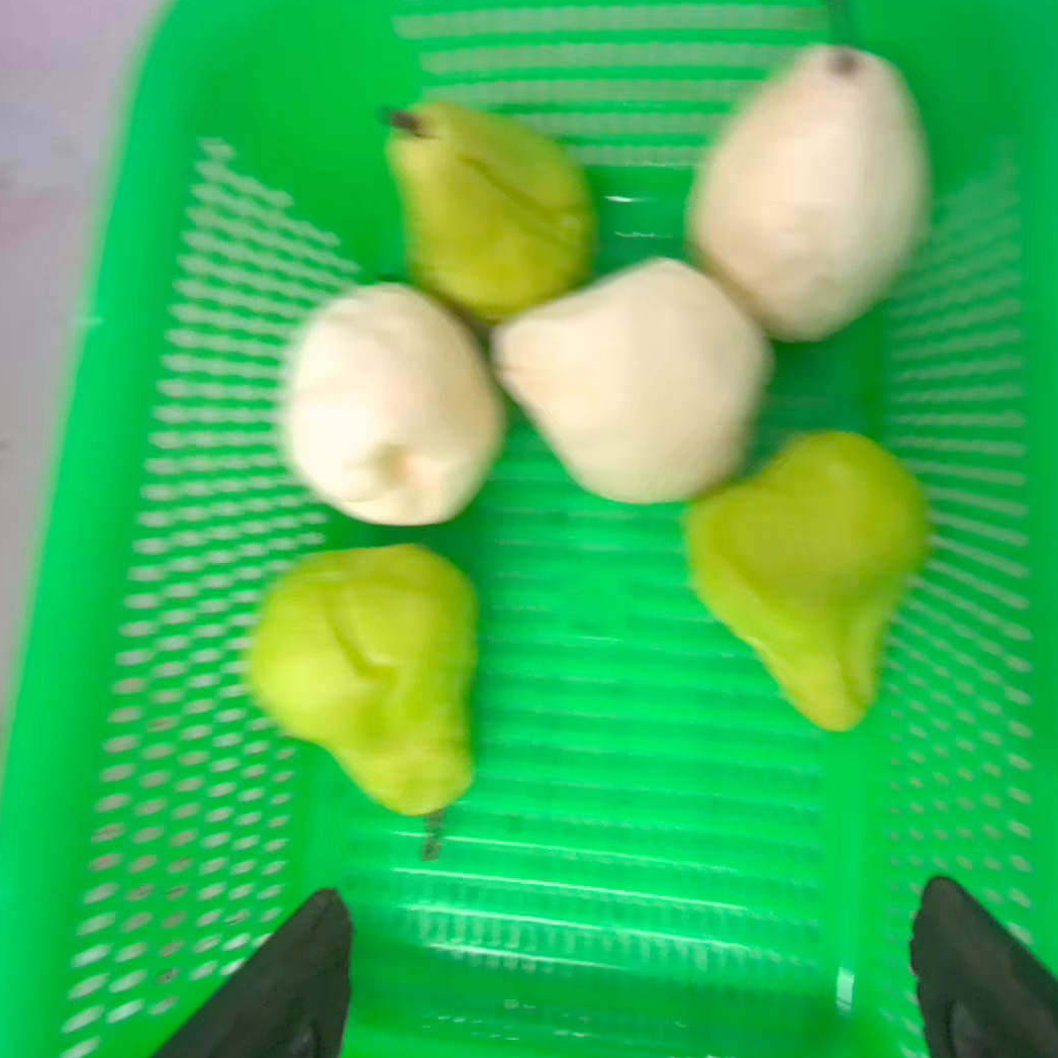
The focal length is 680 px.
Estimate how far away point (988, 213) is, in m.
0.188
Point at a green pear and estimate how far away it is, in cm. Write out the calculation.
Position in the image: (810, 540)
Opposite edges: (744, 640), (920, 487)
Span in the image = sqrt((920 - 744)^2 + (640 - 487)^2) = 233 px
Real span: about 6.5 cm
Distance from the camera = focal length * real span / span in the image = 680 * 6.5 / 233 = 19.0 cm
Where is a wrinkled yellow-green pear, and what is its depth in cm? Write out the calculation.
Position in the image: (366, 629)
Opposite edges: (358, 785), (363, 549)
Span in the image = sqrt((363 - 358)^2 + (785 - 549)^2) = 236 px
Real span: about 7.2 cm
Distance from the camera = focal length * real span / span in the image = 680 * 7.2 / 236 = 20.7 cm
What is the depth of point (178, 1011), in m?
0.202
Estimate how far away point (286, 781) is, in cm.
24.1
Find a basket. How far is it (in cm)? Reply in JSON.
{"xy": [636, 969], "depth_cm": 23.9}
